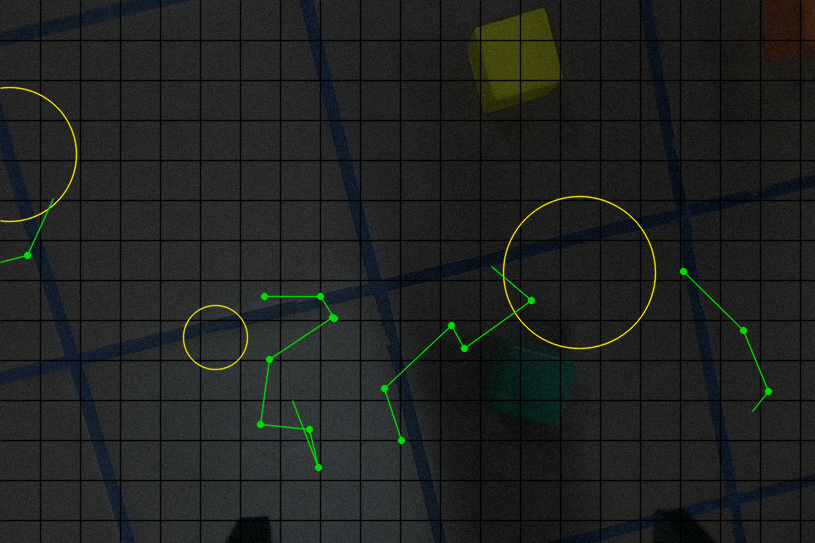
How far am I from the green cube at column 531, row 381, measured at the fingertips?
11.5 in away.
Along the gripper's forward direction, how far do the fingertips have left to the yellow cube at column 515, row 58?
11.1 in.
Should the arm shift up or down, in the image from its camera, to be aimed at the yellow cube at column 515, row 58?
Needs to go up.
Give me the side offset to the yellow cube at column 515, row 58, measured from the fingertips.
Around 2.2 in right.
